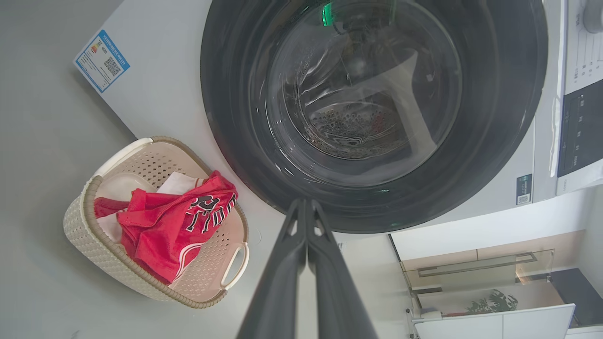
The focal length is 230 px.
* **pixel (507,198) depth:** 340 mm
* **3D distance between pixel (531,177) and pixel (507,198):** 44 mm
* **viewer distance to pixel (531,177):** 319 mm
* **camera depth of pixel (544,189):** 326 mm
